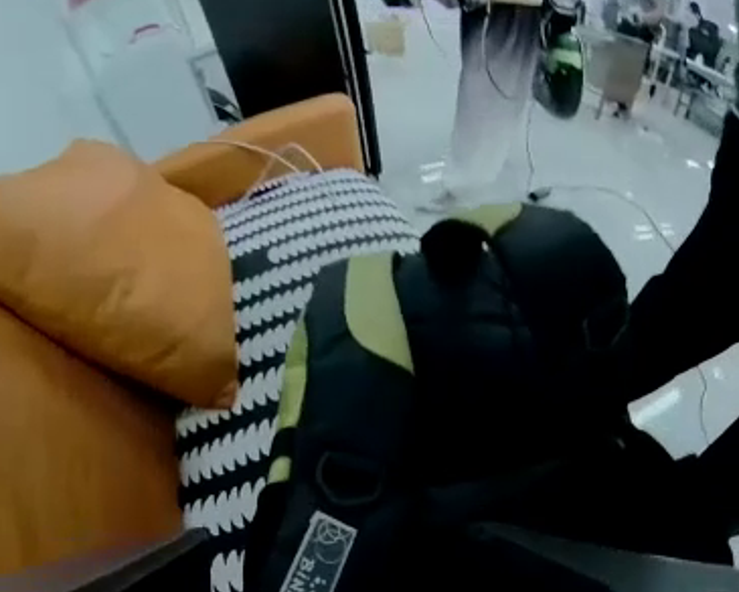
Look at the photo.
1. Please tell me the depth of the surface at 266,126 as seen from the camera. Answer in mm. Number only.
647
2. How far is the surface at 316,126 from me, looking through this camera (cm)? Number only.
66.9
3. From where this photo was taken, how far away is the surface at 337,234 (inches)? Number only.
23.4
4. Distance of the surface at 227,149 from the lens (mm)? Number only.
633
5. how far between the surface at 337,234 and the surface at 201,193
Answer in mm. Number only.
355
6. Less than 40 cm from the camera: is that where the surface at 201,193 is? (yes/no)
no
